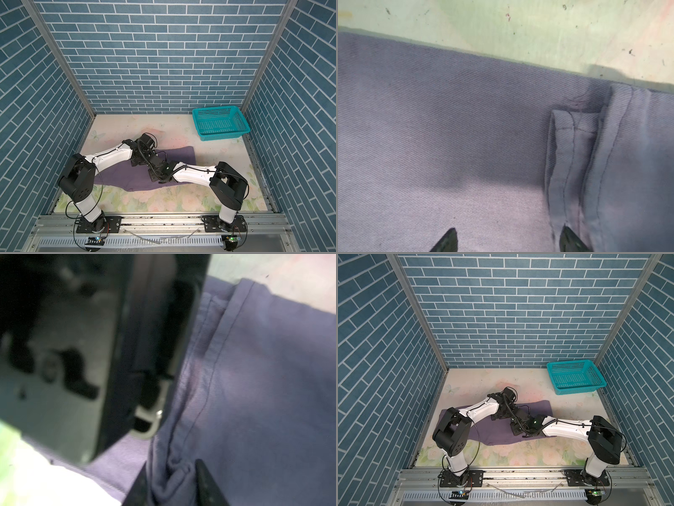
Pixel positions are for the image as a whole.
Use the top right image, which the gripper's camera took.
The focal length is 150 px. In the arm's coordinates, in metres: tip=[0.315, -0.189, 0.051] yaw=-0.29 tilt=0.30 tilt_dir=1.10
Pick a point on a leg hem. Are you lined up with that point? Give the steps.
Leg hem: pixel (573, 163)
Going straight down, the gripper lands at: (505, 196)
Gap right in the image ~ 0.052 m
Gap up in the image ~ 0.031 m
Image right, in the arm's axes = (cos(yaw), sin(yaw)) = (cos(-0.29), sin(-0.29)) = (0.958, -0.286)
Image up, in the arm's axes = (-sin(yaw), cos(yaw)) = (0.286, 0.958)
Move = gap right * image right + gap up * image up = 0.052 * (0.958, -0.286) + 0.031 * (0.286, 0.958) = (0.059, 0.015) m
Goal = tip + move = (0.315, -0.189) + (0.059, 0.015) = (0.374, -0.174) m
Distance to move = sqrt(0.059**2 + 0.015**2) = 0.061 m
Lined up (within 0.02 m)? 0.061 >= 0.02, so no
